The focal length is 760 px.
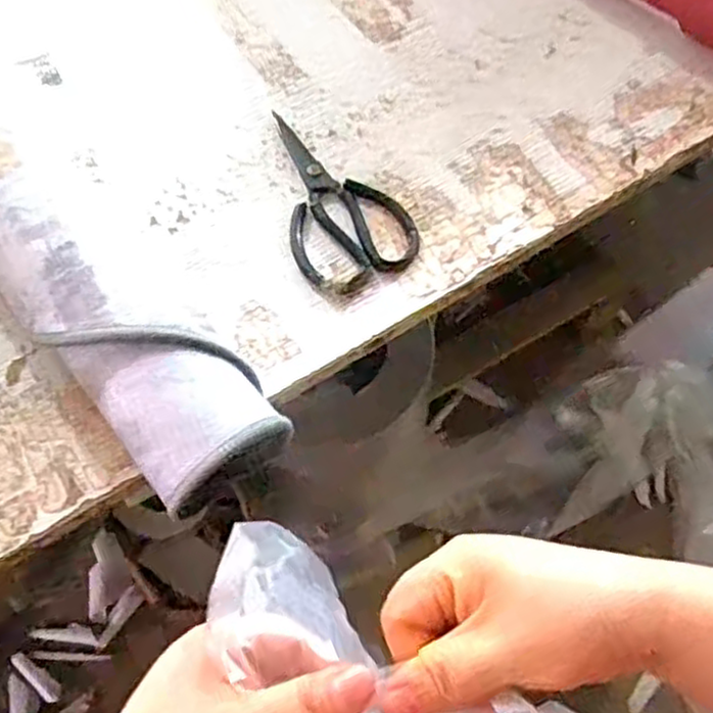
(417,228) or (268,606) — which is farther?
(417,228)

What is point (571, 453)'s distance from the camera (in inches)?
51.48

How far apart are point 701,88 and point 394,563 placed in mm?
820

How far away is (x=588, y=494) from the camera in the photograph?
1.30 metres

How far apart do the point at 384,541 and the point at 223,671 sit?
37.98 inches

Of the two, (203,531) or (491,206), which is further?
(203,531)

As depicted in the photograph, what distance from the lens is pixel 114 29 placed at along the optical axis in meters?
0.80

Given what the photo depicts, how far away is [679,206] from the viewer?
160.6 centimetres

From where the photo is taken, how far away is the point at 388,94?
72.9 cm

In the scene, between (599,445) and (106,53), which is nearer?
(106,53)

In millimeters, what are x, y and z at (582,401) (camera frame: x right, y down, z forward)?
(392, 79, 1319)

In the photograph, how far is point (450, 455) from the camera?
4.172 ft

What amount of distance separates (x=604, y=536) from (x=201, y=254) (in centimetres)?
92.4

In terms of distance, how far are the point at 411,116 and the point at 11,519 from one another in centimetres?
48.4

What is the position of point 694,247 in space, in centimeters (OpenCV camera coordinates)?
(70.7, -22.8, 159.5)

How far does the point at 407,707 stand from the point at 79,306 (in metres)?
0.35

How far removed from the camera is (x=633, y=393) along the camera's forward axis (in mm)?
1305

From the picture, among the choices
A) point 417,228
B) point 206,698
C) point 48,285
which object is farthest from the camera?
point 417,228

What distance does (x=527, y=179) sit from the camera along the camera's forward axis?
0.67 meters

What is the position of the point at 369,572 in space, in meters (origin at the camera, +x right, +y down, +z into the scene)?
(0.020, 0.344, 1.212)

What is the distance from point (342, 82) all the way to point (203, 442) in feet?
1.37

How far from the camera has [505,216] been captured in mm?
653

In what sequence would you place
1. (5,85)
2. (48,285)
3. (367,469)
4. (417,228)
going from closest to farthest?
(48,285)
(417,228)
(5,85)
(367,469)
